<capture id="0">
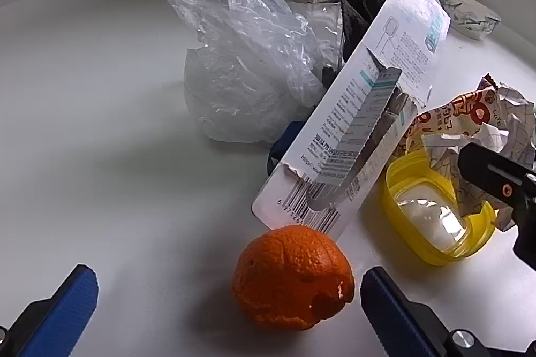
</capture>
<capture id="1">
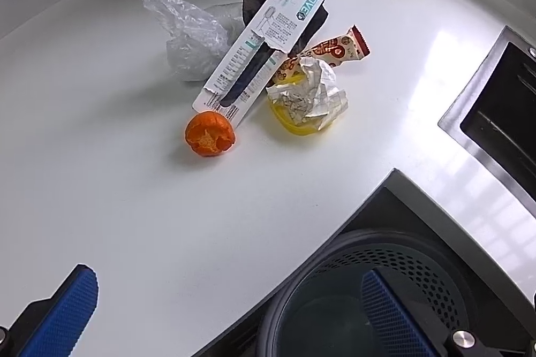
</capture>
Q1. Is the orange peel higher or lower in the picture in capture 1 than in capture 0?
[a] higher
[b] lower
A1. [a]

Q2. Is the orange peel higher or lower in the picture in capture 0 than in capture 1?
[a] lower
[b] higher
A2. [a]

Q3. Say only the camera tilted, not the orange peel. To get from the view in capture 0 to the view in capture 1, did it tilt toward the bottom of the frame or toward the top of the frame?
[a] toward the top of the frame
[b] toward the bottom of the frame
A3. [b]

